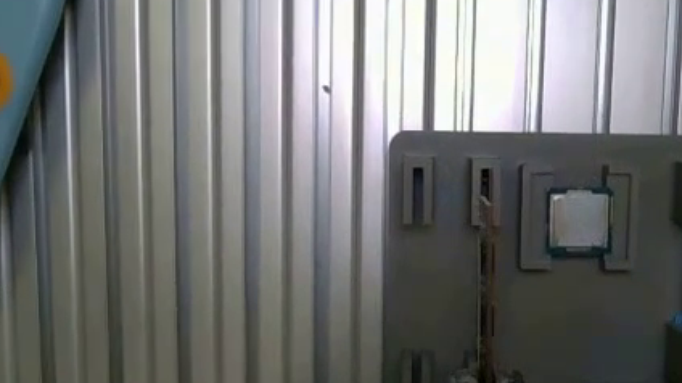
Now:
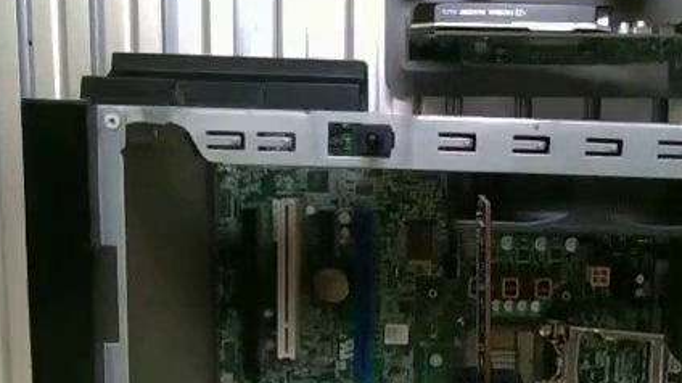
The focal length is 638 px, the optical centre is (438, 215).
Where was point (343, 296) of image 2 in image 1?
out of view
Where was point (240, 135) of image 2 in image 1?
out of view
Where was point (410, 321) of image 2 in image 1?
out of view
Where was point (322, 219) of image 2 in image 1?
out of view
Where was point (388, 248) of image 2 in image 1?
out of view
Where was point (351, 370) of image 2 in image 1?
out of view
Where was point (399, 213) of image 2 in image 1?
out of view
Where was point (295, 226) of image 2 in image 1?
out of view
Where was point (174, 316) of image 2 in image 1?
out of view
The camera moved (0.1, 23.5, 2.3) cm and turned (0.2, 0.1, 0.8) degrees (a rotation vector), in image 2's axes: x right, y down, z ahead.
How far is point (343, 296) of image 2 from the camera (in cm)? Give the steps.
Same point in image 1: out of view, so can't triangulate
Estimated depth ≈ 35.1 cm
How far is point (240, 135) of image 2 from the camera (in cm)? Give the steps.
Same point in image 1: out of view, so can't triangulate
Estimated depth ≈ 18.8 cm
